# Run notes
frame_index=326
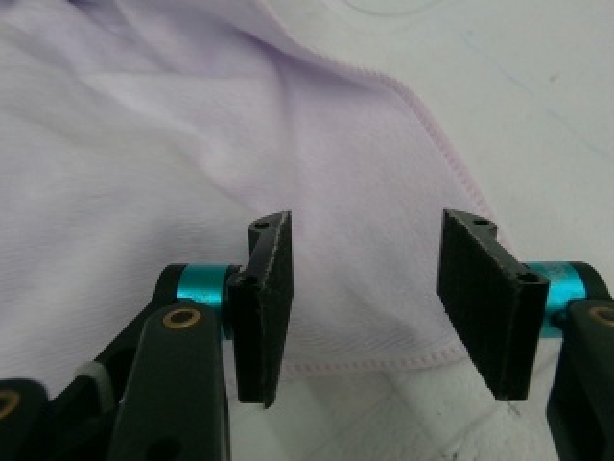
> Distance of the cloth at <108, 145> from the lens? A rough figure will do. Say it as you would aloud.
sixteen centimetres
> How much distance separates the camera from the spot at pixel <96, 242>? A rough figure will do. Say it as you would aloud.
thirteen centimetres
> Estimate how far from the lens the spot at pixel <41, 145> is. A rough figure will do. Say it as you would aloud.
sixteen centimetres
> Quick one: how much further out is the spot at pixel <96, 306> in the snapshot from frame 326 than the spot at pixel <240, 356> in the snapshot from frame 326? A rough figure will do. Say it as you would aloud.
five centimetres
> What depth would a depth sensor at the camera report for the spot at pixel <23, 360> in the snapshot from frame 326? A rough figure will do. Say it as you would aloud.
twelve centimetres
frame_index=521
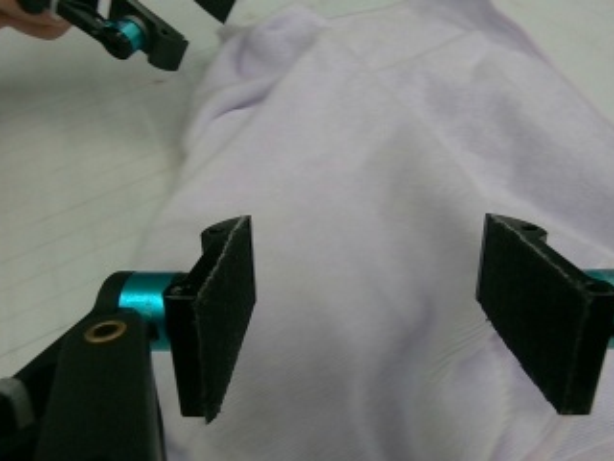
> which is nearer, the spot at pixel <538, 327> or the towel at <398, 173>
the spot at pixel <538, 327>
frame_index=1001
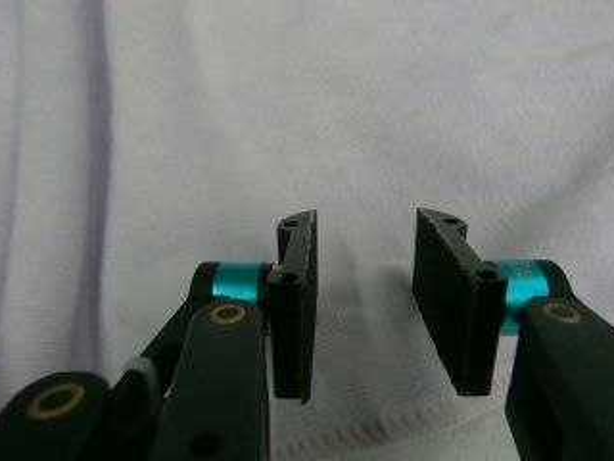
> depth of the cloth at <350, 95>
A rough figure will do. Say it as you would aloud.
eighteen centimetres
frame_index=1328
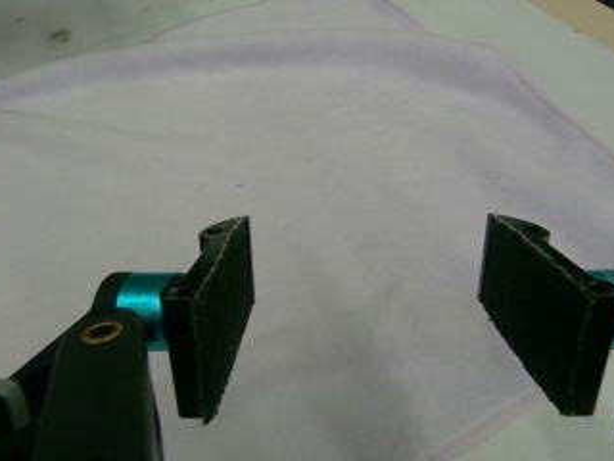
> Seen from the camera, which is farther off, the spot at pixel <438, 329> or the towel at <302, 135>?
the towel at <302, 135>
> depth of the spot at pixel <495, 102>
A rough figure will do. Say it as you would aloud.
twenty-six centimetres
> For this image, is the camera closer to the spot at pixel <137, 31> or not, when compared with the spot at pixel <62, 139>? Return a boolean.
false
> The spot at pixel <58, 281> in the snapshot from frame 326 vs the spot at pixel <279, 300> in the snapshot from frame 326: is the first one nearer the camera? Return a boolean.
false
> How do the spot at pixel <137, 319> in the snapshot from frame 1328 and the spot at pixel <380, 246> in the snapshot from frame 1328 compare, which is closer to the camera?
the spot at pixel <137, 319> in the snapshot from frame 1328
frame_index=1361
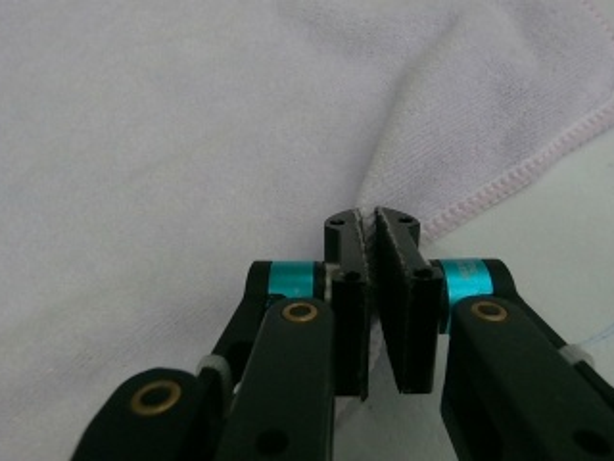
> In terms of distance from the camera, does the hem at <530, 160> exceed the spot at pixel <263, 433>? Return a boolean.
true
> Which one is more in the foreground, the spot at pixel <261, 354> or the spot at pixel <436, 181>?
the spot at pixel <261, 354>
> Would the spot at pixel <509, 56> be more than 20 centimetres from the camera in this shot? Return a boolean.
false
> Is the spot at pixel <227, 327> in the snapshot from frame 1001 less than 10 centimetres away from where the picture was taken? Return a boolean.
true
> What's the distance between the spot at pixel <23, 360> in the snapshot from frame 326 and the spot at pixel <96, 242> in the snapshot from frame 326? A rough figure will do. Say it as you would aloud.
four centimetres
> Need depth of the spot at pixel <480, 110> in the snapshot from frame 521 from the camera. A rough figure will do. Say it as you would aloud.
twenty-seven centimetres
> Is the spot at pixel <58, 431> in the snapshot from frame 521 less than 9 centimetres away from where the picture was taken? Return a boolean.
true
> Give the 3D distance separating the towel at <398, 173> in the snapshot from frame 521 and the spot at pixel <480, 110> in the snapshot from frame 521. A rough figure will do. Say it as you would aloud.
eight centimetres
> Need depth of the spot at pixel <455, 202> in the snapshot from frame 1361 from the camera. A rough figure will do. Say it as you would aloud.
ten centimetres
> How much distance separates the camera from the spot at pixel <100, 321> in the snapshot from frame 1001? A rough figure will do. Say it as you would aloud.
fifteen centimetres
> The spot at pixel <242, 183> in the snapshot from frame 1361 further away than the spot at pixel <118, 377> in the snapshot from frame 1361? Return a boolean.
true
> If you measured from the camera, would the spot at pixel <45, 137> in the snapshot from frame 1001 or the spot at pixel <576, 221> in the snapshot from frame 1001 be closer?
the spot at pixel <576, 221> in the snapshot from frame 1001
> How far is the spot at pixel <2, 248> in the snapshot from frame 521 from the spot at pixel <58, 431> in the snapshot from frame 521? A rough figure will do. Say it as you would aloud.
twenty-four centimetres
